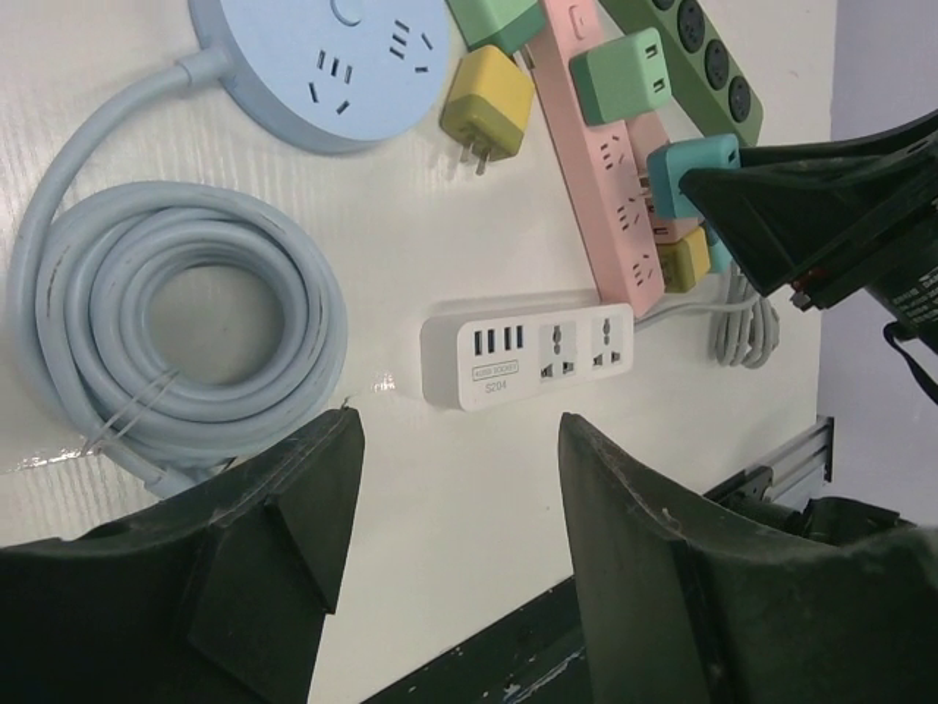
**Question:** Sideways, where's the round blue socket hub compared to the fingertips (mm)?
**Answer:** 57mm left.

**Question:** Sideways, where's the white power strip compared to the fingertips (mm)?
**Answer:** 33mm right.

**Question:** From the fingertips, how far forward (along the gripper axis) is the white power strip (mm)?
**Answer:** 126mm.

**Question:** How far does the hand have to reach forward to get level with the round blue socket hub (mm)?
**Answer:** 160mm.

